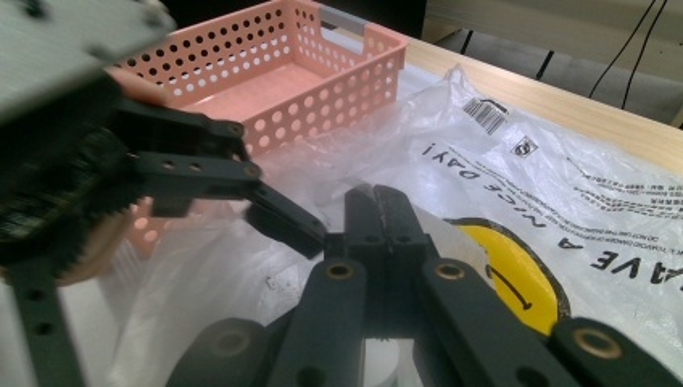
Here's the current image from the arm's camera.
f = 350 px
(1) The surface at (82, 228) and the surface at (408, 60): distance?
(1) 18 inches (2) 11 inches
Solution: 1
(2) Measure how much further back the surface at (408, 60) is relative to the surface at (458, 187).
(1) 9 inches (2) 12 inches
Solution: 1
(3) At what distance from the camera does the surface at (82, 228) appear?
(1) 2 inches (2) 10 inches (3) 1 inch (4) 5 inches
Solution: 4
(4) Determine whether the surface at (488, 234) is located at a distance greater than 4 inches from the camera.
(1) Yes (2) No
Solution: 1
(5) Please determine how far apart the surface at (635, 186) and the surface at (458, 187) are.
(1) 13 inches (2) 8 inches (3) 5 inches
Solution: 3
